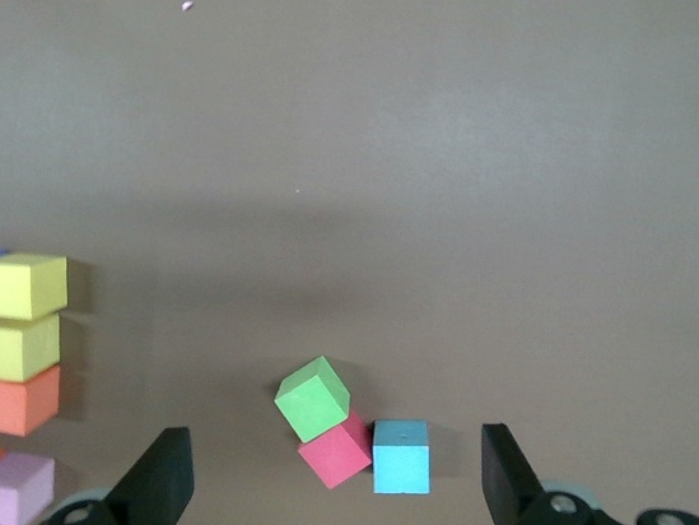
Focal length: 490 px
Q: Judge whether the surface at x=466, y=419 lies more than 300 millimeters away from the camera. Return a boolean.
A: True
Q: What depth does the camera see the surface at x=665, y=252 at? No need to be exact.
A: 539 millimeters
Q: Determine the distance from the surface at x=478, y=460 to the surface at x=665, y=252. No need to be exact.
A: 329 millimeters
Q: How far from the surface at x=571, y=442 is the surface at x=646, y=492? No need to be exact.
A: 116 millimeters
